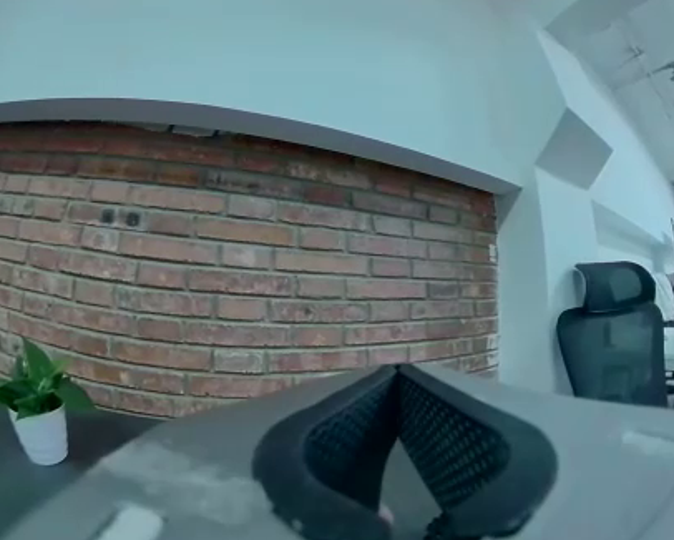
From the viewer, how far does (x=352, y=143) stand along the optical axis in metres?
0.535

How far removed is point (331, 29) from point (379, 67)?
0.174 meters

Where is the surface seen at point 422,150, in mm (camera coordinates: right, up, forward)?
(203, 291, 538)

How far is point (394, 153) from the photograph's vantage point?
0.557 metres

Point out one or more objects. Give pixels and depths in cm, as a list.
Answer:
- brick wall [185, 256]: 53.5 cm

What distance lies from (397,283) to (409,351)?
0.616ft

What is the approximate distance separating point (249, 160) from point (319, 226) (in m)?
0.238

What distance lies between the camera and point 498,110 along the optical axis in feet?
2.070

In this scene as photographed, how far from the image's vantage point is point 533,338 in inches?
23.27

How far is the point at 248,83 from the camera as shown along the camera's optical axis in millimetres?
442

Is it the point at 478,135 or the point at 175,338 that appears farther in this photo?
the point at 478,135

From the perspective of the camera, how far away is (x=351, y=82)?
1.641ft

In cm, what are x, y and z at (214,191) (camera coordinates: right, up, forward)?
(-29.0, 17.3, 55.4)

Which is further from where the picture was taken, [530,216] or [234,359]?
[530,216]

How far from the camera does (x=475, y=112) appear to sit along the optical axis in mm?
598

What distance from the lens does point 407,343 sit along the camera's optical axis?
0.647 metres

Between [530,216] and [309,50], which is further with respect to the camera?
[530,216]

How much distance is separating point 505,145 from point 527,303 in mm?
514
